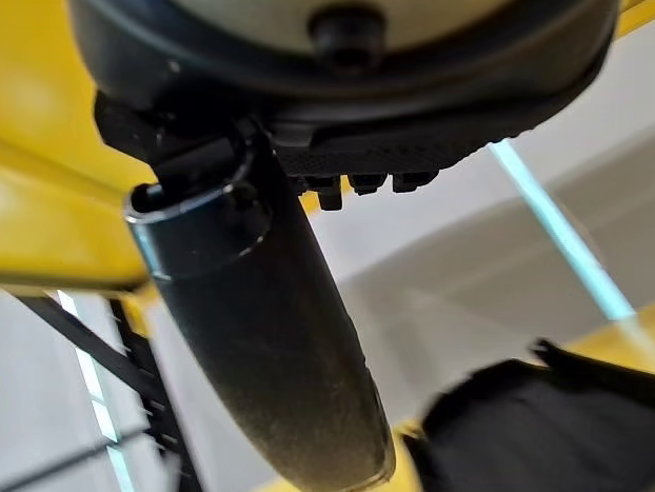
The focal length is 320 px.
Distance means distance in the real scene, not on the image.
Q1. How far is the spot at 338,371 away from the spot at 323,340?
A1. About 1.0 centimetres.

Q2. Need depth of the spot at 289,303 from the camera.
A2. About 6.3 centimetres.

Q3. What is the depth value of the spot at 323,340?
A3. About 6.9 centimetres.

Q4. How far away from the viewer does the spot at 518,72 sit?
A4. About 5.0 centimetres.

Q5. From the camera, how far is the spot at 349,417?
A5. About 7.9 centimetres.

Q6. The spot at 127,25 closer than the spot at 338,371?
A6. Yes.

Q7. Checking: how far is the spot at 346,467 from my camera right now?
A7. About 8.9 centimetres.

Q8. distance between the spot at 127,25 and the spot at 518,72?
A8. About 5.8 centimetres.

